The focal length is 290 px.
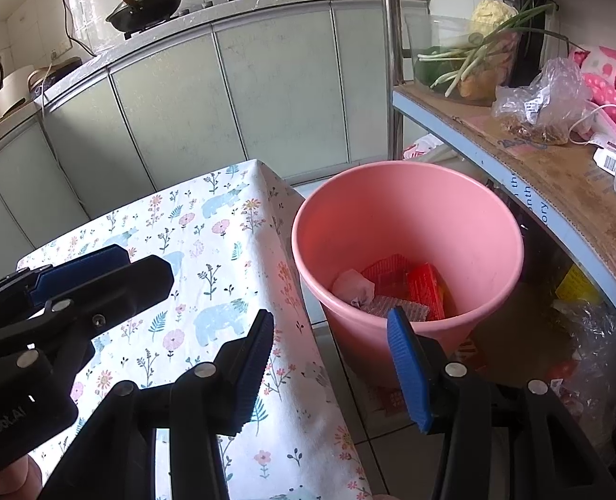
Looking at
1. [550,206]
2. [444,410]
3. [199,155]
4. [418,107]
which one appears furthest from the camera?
[199,155]

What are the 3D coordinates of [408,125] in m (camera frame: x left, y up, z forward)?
(-0.414, 0.524, 1.086)

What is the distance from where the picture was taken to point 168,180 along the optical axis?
1.04m

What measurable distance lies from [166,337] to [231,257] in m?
0.10

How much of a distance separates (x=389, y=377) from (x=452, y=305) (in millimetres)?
150

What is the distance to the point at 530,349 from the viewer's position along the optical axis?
442mm

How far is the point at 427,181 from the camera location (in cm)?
32.9

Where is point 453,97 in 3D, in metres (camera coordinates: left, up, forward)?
(-0.243, 0.260, 0.398)

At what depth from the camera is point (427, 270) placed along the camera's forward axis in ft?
1.31

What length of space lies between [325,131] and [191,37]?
2.043 ft

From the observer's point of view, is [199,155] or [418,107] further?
[199,155]

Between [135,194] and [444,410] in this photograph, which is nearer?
[444,410]

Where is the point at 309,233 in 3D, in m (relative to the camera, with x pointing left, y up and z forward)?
(-0.001, 0.017, 0.305)

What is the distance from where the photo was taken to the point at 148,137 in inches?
35.36

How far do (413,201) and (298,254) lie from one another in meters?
0.19

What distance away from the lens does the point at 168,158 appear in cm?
98.3

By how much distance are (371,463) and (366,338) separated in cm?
45.5

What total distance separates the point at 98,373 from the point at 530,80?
0.77 m

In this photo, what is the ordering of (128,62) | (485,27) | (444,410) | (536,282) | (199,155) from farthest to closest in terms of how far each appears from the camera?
(199,155)
(128,62)
(536,282)
(485,27)
(444,410)

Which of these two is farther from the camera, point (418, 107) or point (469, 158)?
point (418, 107)

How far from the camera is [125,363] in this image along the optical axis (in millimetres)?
213

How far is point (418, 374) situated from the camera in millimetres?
76

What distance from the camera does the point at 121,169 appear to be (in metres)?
0.95
